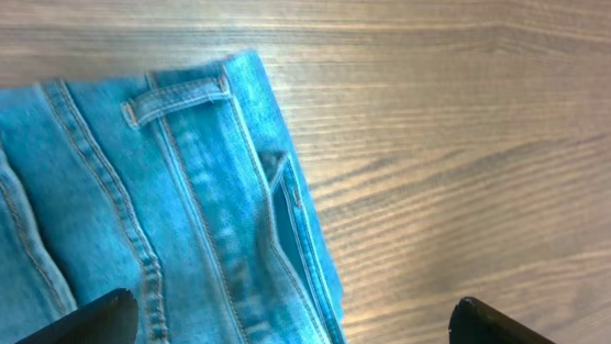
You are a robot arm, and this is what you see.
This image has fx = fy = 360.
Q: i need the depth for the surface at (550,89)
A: around 33.9 cm
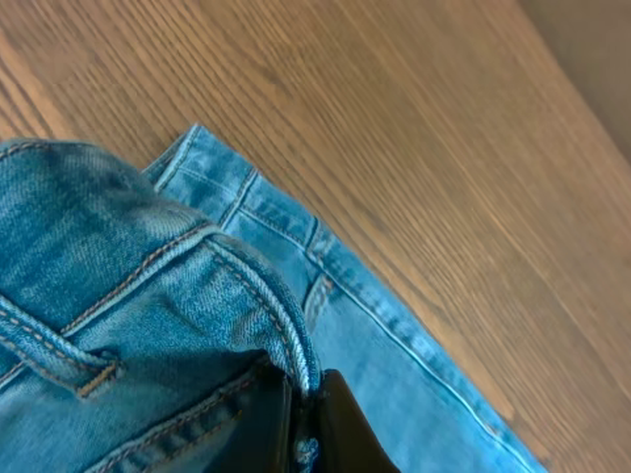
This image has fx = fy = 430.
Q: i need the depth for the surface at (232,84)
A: around 25.6 cm
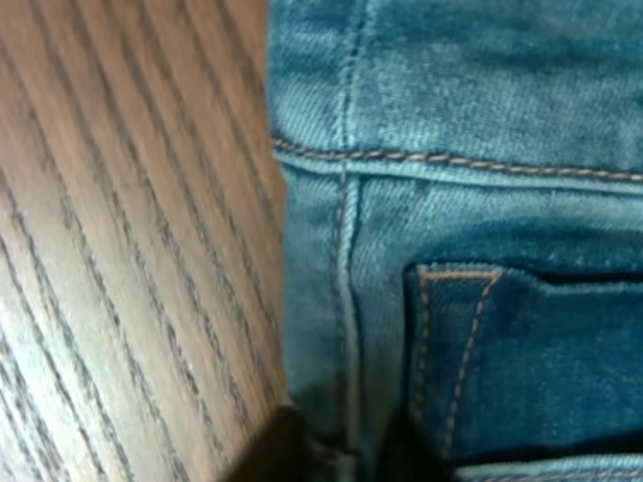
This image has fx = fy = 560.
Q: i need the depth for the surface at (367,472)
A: around 8.7 cm
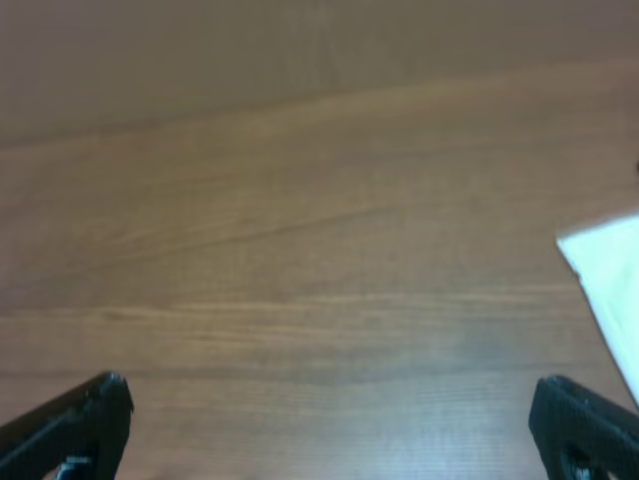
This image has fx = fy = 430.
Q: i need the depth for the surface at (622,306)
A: around 35.1 cm
